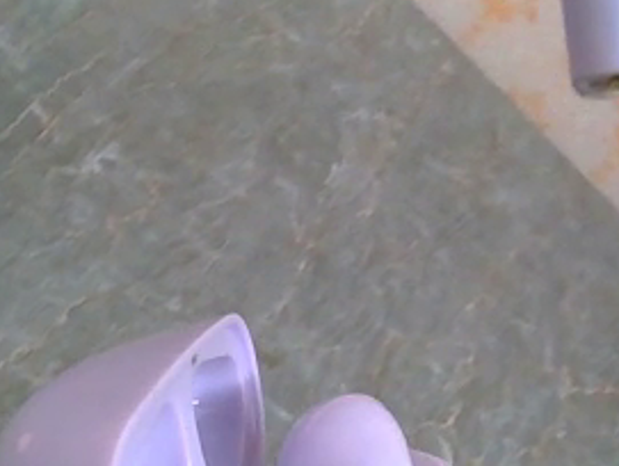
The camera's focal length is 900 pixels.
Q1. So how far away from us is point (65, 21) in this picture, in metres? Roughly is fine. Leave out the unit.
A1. 0.40

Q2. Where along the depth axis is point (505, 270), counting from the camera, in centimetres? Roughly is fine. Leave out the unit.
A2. 47

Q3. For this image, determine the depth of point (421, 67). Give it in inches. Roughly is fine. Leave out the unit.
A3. 23

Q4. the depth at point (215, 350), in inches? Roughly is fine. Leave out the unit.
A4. 3

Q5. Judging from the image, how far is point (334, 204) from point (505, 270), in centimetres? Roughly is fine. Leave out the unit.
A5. 11

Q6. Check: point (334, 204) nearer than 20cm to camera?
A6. nope

